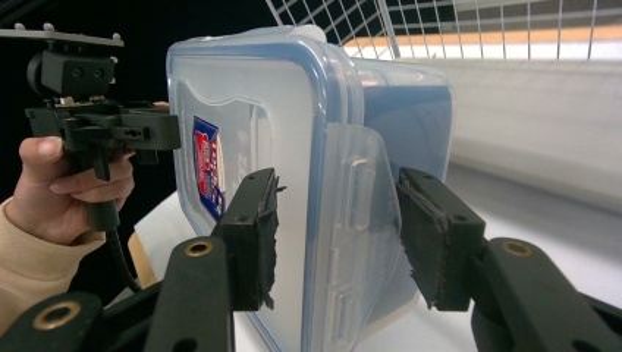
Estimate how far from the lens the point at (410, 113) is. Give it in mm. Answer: 101 mm
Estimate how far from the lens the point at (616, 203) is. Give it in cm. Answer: 21.0 cm
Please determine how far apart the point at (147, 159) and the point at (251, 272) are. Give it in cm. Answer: 23.1 cm
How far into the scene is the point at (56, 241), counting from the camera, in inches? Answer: 11.6 in
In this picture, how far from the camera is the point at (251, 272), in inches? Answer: 2.7 in
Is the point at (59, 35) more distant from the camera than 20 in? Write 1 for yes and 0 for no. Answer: 0
